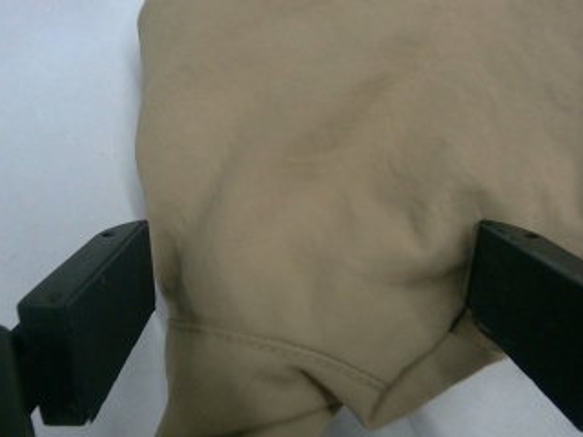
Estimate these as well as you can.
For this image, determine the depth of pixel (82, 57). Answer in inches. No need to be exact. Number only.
6
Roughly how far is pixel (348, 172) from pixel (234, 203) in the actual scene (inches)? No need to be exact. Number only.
1
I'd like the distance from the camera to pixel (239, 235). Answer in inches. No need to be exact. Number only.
3
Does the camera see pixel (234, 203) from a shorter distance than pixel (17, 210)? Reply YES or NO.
YES
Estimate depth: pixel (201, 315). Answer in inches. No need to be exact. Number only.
3
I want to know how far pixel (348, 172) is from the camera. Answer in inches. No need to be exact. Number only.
3
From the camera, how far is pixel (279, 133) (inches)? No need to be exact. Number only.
3
